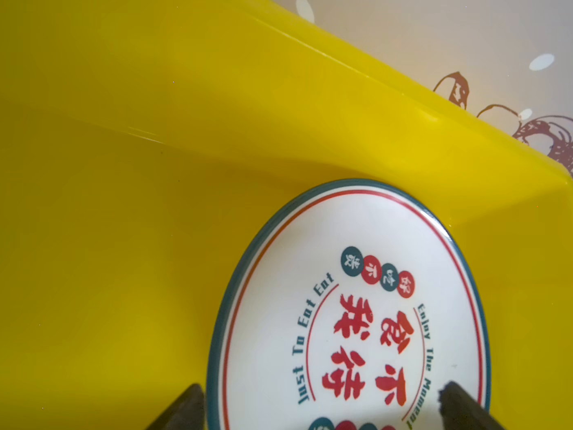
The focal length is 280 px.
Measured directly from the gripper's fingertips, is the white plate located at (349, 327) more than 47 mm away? yes
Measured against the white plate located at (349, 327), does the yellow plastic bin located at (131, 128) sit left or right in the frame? left
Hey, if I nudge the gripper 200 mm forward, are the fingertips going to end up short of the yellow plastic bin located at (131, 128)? no
